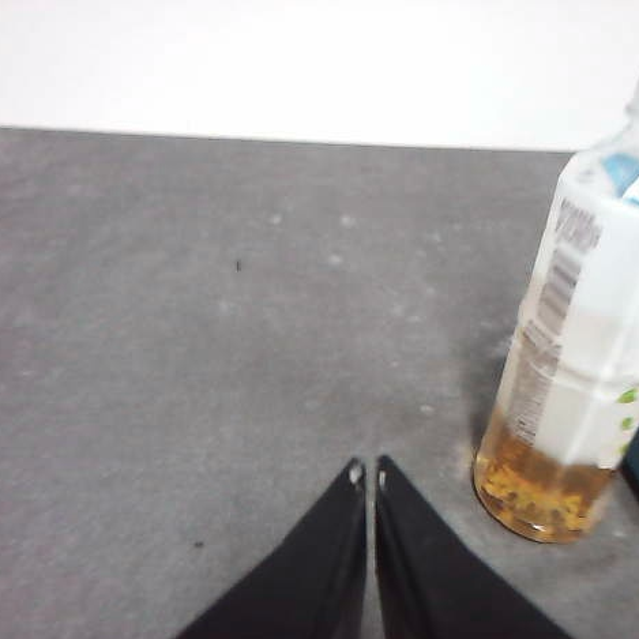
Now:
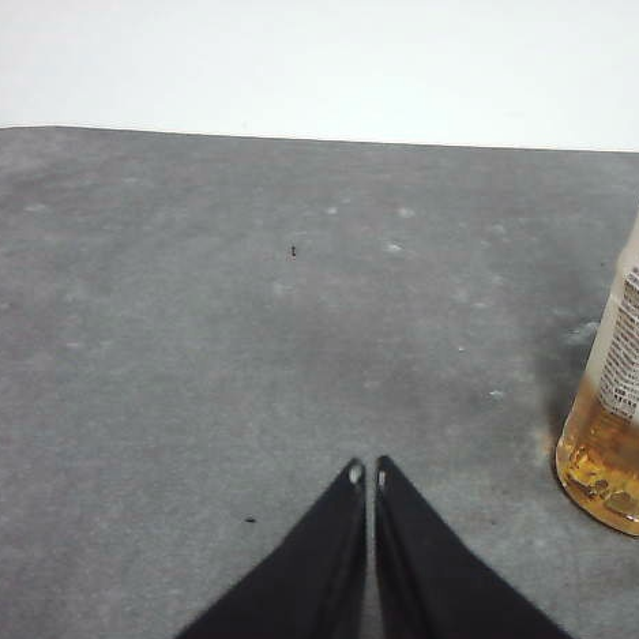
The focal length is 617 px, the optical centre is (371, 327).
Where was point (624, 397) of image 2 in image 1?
[525, 427]
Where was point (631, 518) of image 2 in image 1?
[536, 527]
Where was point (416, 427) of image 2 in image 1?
[352, 445]
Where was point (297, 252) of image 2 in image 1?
[242, 267]
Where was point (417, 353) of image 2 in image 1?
[355, 370]
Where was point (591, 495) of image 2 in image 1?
[503, 507]
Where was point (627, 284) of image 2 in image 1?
[524, 334]
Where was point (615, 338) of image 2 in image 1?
[517, 376]
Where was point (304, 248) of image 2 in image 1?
[249, 262]
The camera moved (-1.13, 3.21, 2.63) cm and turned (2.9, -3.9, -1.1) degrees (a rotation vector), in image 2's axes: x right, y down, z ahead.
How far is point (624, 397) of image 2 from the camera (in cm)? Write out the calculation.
Same point in image 1: (525, 427)
Lens distortion: small
With the camera's turn undone = (525, 427) rotated by (-2.9, 3.9, 1.1) degrees = (570, 465)
Disparity in y = 465 - 397 = 68 px
Pixels from centre = 465 - 327 = 138 px
Depth = (focal length × move down - pixels from centre × move ahead) / disparity = (617 × 3.21 - 138 × 2.63) / 68 = (1980.57 - 362.94) / 68 = 1617.63 / 68 = 23.8 cm
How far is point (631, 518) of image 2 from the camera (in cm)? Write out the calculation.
Same point in image 1: (536, 527)
Lens distortion: small
With the camera's turn undone = (536, 527) rotated by (-2.9, 3.9, 1.1) degrees = (581, 570)
Disparity in y = 570 - 518 = 52 px
Pixels from centre = 570 - 327 = 243 px
Depth = (focal length × move down - pixels from centre × move ahead) / disparity = (617 × 3.21 - 243 × 2.63) / 52 = (1980.57 - 639.09) / 52 = 1341.48 / 52 = 25.8 cm
